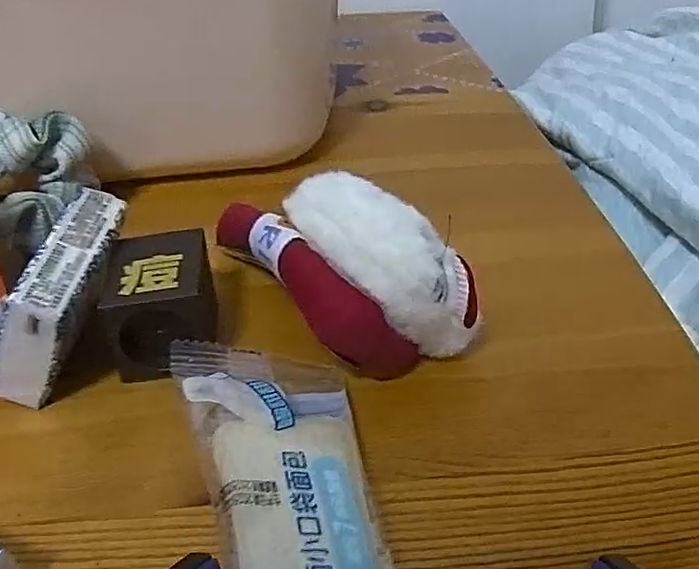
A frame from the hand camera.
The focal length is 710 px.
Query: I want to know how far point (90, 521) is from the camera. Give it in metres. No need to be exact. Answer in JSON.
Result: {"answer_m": 0.18}
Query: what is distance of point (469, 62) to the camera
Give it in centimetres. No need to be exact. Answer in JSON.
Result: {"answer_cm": 47}
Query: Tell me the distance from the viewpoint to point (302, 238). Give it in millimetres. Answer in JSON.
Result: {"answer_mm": 223}
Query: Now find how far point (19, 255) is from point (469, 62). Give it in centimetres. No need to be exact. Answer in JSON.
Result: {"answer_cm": 32}
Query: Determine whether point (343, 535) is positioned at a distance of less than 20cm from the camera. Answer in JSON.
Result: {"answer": true}
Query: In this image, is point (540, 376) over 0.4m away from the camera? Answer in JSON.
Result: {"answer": false}
